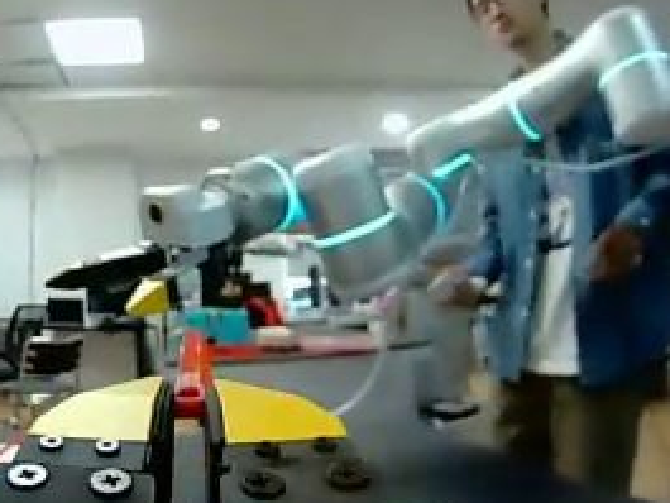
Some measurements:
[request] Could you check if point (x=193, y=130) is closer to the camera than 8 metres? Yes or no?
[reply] yes
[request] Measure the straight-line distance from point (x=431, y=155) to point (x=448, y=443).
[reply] Straight line: 0.48 metres.
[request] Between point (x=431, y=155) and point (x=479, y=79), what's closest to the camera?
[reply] Point (x=431, y=155) is in front.
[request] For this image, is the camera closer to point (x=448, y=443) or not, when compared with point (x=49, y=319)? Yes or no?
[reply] yes
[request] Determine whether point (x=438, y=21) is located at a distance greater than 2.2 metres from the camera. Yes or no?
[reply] yes
